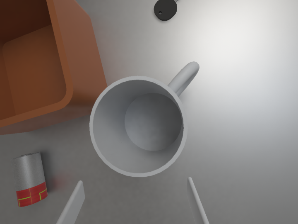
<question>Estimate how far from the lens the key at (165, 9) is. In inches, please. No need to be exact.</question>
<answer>approximately 8in</answer>
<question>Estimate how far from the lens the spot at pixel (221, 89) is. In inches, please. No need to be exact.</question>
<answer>approximately 8in</answer>
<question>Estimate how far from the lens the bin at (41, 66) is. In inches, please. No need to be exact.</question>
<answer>approximately 10in</answer>
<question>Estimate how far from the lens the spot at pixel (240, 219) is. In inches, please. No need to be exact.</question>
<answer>approximately 8in</answer>
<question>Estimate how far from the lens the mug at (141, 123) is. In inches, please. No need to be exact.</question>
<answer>approximately 9in</answer>
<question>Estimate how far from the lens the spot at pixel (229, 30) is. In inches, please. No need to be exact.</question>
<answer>approximately 8in</answer>
